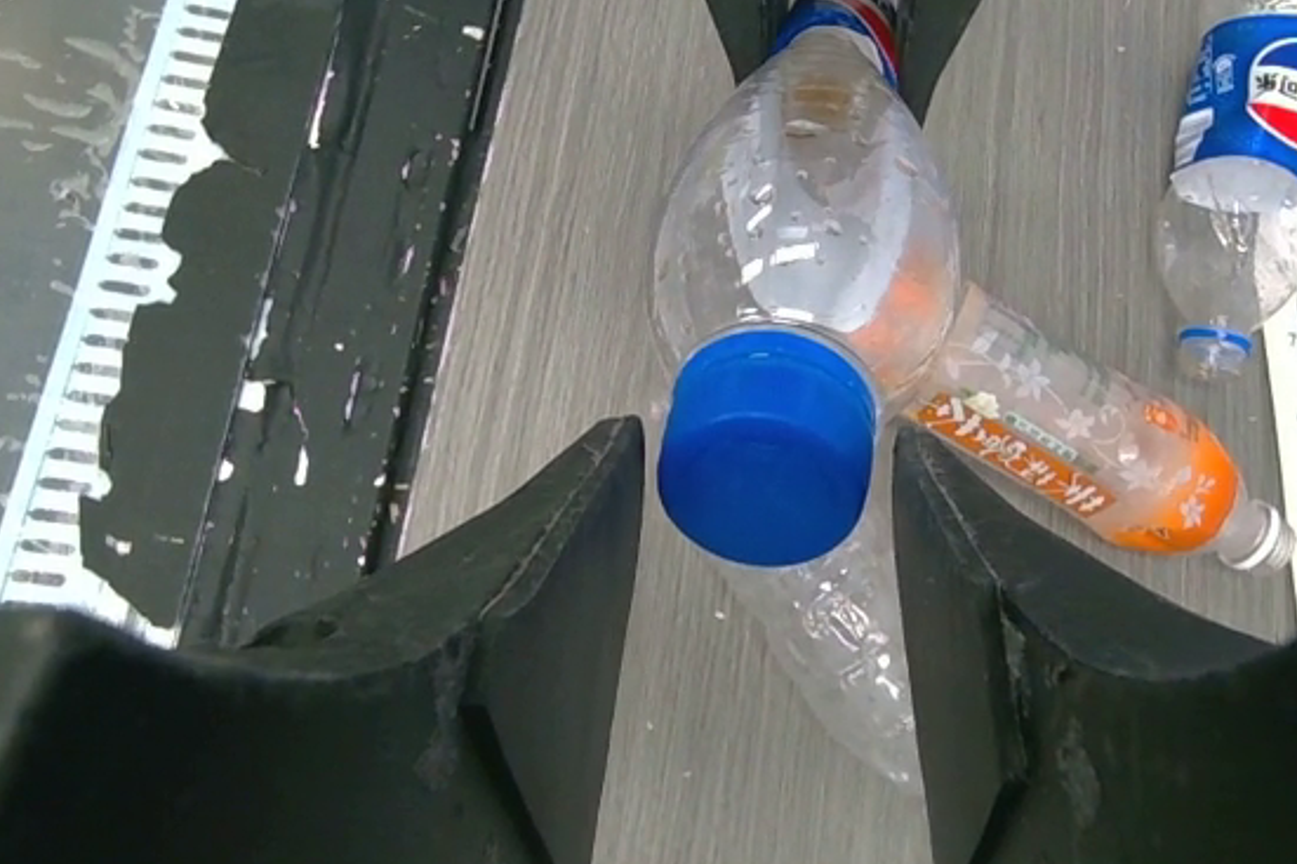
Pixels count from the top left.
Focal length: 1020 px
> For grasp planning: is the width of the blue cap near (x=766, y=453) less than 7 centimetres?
yes
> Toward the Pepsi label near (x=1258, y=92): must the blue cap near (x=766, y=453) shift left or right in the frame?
right
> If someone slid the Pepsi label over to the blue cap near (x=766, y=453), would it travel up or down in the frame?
down
